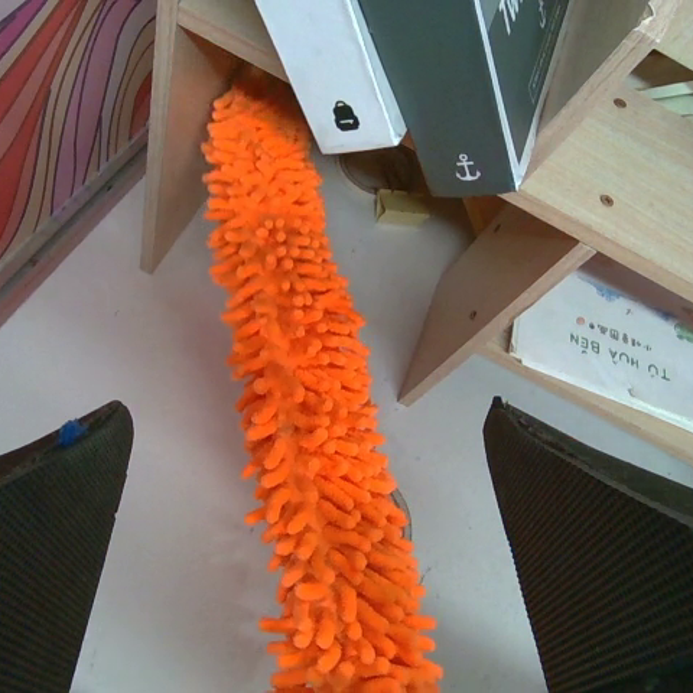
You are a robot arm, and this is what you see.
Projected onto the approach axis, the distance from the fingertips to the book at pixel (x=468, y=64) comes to 13.2 centimeters.
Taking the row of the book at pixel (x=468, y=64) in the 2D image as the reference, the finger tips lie below it.
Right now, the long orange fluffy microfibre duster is 16.3 centimeters from the gripper tips.
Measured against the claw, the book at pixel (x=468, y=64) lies right.
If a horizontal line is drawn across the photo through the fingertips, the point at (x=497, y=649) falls below it.
